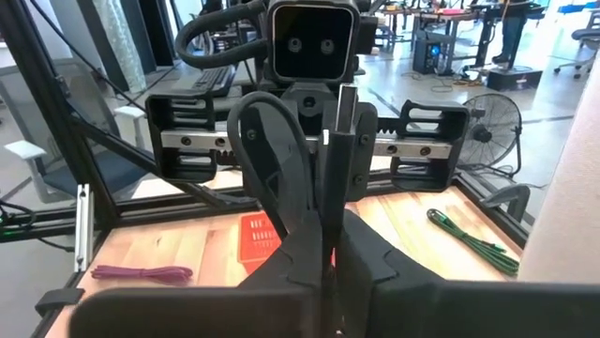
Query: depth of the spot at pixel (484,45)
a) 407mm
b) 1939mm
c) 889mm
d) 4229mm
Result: d)
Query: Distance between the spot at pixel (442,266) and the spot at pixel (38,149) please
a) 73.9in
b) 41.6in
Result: a)
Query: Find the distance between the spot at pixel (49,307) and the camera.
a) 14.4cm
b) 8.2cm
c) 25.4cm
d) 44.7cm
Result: d)
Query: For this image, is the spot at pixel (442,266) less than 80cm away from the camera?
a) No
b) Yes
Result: b)
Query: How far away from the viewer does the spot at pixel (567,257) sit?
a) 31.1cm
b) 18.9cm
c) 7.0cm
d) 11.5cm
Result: b)
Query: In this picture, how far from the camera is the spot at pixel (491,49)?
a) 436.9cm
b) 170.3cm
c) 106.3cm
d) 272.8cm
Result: a)
